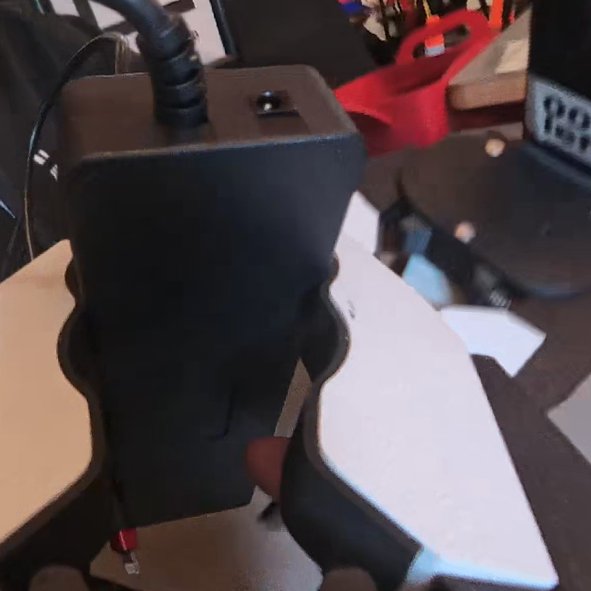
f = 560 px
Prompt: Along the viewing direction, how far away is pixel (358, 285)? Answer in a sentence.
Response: The z-distance from the camera to pixel (358, 285) is 4.4 inches.

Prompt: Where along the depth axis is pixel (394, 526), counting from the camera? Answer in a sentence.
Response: Along the camera's viewing axis, pixel (394, 526) is 2.7 inches out.

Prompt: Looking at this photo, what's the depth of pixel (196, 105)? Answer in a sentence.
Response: The distance between the lens and pixel (196, 105) is 3.2 inches.

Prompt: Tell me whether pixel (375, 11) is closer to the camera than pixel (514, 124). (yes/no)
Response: no

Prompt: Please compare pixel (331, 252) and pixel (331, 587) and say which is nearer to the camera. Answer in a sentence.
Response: Out of pixel (331, 252) and pixel (331, 587), closest to the camera is pixel (331, 587).

